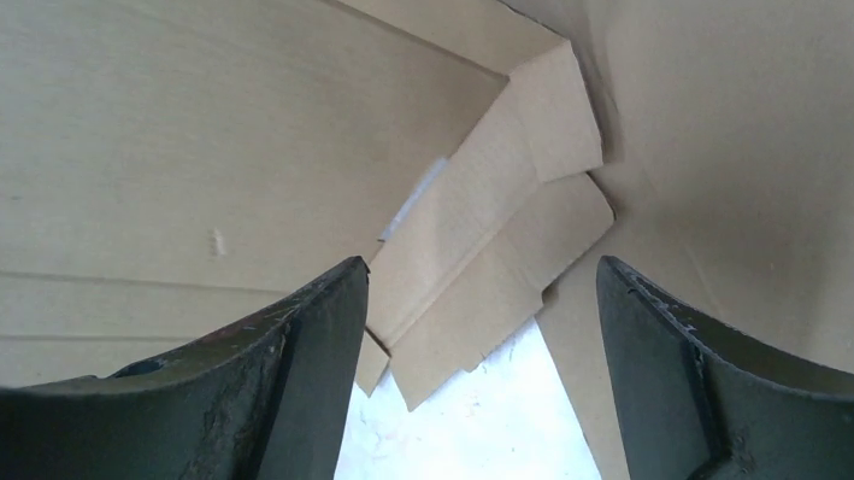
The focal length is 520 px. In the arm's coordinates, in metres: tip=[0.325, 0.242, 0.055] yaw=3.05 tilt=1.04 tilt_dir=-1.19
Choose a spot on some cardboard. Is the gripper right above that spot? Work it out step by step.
Cardboard: at (784, 28)
Going straight down, the gripper lands at: (553, 254)
Gap right in the image ≈ 0.072 m
Gap up in the image ≈ 0.065 m
Image right, in the arm's axes = (cos(yaw), sin(yaw)) = (cos(3.05), sin(3.05)) = (-0.996, 0.091)
Image up, in the arm's axes = (-sin(yaw), cos(yaw)) = (-0.091, -0.996)
Move = gap right * image right + gap up * image up = 0.072 * (-0.996, 0.091) + 0.065 * (-0.091, -0.996) = (-0.078, -0.058) m
Target = tip + move = (0.325, 0.242) + (-0.078, -0.058) = (0.247, 0.184) m
Distance to move = sqrt((-0.078)^2 + (-0.058)^2) = 0.097 m
Lined up (within 0.02 m)? 0.097 >= 0.02, so no
